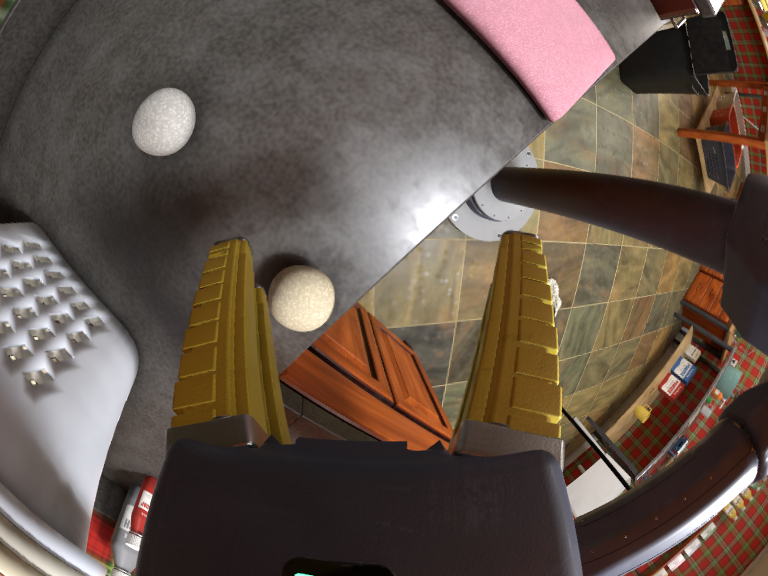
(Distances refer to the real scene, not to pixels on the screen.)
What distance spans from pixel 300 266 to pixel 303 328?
56 millimetres

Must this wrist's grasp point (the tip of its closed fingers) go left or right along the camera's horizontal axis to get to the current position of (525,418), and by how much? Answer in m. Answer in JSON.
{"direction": "right", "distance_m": 0.038}

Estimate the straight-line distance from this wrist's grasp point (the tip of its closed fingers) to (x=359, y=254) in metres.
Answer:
0.153

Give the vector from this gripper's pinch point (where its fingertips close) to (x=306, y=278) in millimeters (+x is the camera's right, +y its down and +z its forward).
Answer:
(-62, 3, 100)

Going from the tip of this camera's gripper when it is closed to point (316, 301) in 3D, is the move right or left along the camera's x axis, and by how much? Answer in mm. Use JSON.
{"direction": "left", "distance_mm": 53}

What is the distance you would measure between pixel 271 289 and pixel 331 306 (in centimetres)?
5.7

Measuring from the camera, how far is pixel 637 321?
1872 millimetres

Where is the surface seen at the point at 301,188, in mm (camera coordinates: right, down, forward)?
(-79, -95, 261)

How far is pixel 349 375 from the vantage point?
2.072 feet

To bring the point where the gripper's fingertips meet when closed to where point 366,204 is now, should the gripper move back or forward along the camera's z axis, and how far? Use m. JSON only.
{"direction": "forward", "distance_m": 0.132}

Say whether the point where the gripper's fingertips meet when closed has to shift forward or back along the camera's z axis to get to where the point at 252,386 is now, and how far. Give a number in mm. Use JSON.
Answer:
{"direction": "back", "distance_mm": 75}

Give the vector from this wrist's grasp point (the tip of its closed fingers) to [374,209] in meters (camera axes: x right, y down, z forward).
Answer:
(-0.004, -0.067, 0.135)

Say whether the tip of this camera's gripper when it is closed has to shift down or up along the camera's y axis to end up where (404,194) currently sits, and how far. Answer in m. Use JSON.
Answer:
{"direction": "up", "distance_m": 0.083}

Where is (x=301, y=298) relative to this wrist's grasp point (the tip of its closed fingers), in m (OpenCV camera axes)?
(-0.065, 0.020, 0.093)

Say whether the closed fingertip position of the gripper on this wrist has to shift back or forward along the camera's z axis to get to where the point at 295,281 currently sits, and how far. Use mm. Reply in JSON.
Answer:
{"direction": "forward", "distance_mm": 96}

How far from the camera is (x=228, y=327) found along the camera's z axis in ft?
0.273

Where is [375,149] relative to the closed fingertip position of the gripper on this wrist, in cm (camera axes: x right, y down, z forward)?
(-0.3, -12.3, 11.3)

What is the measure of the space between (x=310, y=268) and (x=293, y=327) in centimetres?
5.6

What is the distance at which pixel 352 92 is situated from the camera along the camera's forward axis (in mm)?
234

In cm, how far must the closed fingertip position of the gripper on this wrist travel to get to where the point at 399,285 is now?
117.8
